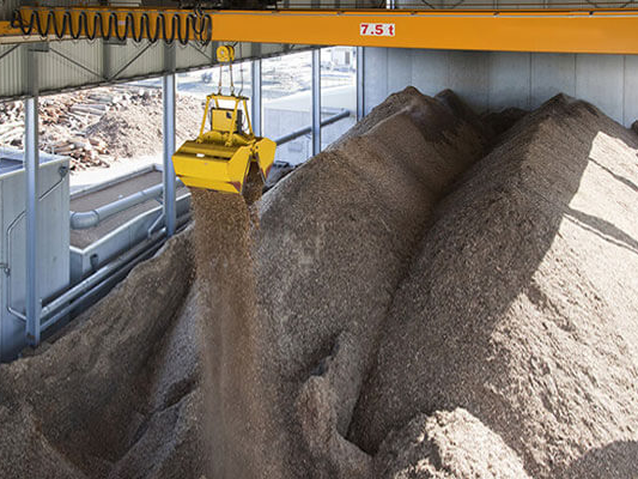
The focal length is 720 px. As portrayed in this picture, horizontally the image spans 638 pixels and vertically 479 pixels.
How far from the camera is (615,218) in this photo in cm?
1221

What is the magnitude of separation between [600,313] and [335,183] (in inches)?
165

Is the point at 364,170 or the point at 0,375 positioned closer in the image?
the point at 0,375

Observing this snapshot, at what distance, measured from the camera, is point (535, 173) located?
471 inches

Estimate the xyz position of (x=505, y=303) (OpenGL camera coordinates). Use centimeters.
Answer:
(223, -77, -867)

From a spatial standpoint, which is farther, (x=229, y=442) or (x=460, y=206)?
(x=460, y=206)

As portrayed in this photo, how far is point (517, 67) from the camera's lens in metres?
20.9

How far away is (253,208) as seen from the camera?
783 cm

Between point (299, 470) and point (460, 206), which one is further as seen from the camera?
point (460, 206)

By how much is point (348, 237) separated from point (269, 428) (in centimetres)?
327

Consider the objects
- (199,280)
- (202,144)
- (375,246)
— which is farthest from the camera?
(375,246)

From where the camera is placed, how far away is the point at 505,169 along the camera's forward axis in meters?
12.2

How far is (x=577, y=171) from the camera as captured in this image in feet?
44.9

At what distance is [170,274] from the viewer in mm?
10679

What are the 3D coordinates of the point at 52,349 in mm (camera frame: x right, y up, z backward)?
(-3424, -1405, -9194)

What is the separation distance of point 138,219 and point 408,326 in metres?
5.91

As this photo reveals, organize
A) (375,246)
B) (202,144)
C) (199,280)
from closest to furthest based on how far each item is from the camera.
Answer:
1. (202,144)
2. (199,280)
3. (375,246)

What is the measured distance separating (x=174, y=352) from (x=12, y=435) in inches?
87.5

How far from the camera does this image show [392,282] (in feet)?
32.3

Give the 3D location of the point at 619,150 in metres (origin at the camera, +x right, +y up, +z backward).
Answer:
(6.78, 2.01, -16.43)

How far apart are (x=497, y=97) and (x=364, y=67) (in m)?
4.22

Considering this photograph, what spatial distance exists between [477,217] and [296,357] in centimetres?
329

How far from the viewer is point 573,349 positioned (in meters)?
8.43
